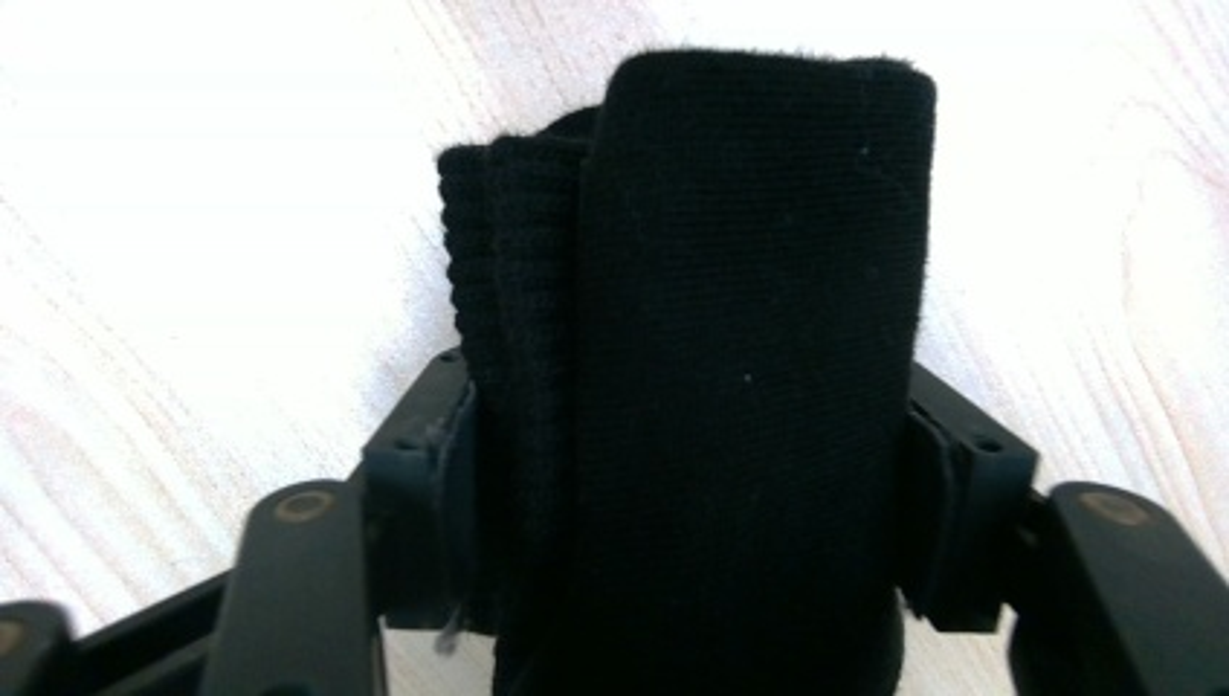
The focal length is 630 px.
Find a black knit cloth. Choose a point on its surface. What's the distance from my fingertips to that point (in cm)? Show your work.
Where the fingertips would meet: at (663, 384), depth ≈ 11.2 cm
Black knit cloth: at (685, 239), depth ≈ 6.8 cm
Forward = object depth - fingertip depth = 6.8 - 11.2 = -4.4 cm
Right of the fingertips ≈ -0.1 cm
Down from the fingertips ≈ -1.8 cm
Distance = √(forward² + right² + down²) = √((-4.4)² + (-0.1)² + (-1.8)²) = 4.8 cm
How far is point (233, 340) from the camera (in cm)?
10.5
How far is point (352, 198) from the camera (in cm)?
10.4
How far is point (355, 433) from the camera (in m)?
0.11
